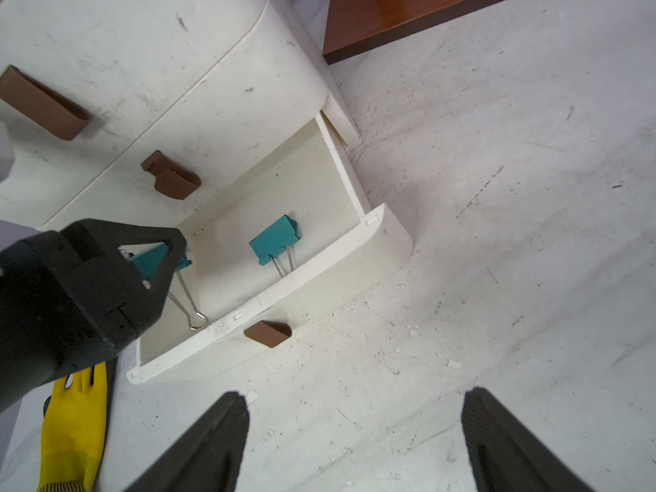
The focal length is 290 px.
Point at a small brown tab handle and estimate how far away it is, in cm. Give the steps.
Pixel: (176, 181)
Edges: (159, 192), (177, 163)
Apparent span = √((177 − 159)² + (192 − 163)²) = 34 px
Actual span ≈ 2.7 cm
Depth = focal length × actual span / apparent span = 290 × 2.7 / 34 = 23.0 cm
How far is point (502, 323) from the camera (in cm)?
20.7
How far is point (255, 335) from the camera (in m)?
0.23
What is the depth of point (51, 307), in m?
0.15
